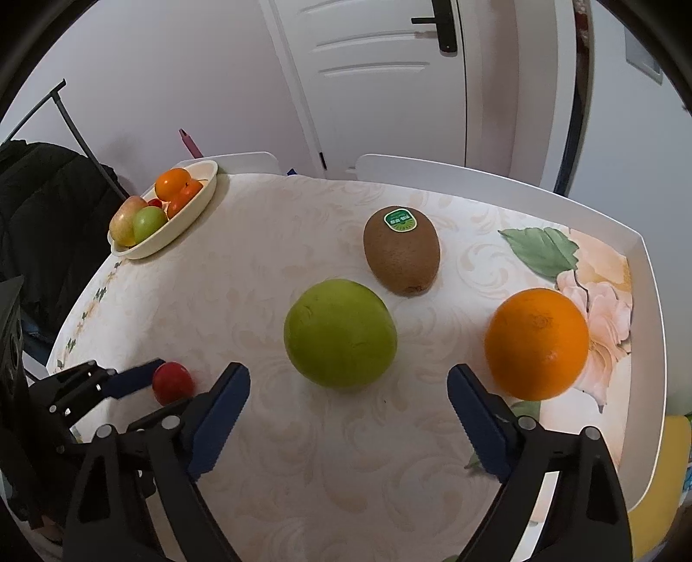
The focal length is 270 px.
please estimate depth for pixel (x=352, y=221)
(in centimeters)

Looks like 21.6 centimeters.

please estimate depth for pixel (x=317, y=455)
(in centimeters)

Looks like 12.0 centimeters.

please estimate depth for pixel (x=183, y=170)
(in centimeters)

Looks like 30.2 centimeters.

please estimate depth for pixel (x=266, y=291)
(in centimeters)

Looks like 19.1 centimeters.

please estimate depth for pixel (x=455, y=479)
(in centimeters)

Looks like 9.9 centimeters.

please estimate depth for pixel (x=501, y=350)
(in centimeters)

Looks like 10.4 centimeters.

